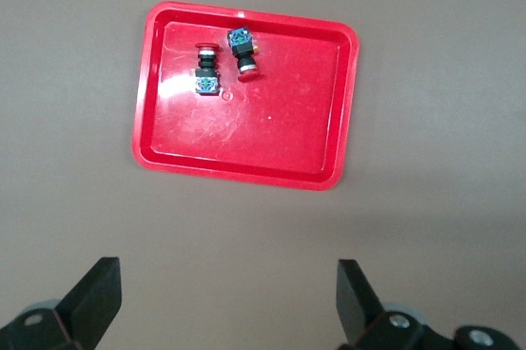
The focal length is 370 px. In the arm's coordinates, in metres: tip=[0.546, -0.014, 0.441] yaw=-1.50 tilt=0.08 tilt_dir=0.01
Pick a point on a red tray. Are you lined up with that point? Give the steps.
Red tray: at (273, 128)
Going straight down, the gripper lands at: (245, 179)
Offset right in the image: about 0.048 m
Offset up in the image: about 0.079 m
Image right, in the arm's axes = (cos(yaw), sin(yaw)) = (cos(-1.50), sin(-1.50)) = (0.071, -0.997)
Image up, in the arm's axes = (-sin(yaw), cos(yaw)) = (0.997, 0.071)
Move = offset right * image right + offset up * image up = 0.048 * (0.071, -0.997) + 0.079 * (0.997, 0.071) = (0.082, -0.042) m
Target = tip + move = (0.546, -0.014) + (0.082, -0.042) = (0.628, -0.056) m
Length of the move = sqrt(0.082^2 + (-0.042)^2) = 0.092 m
Lined up (within 0.02 m)? 0.092 >= 0.02, so no
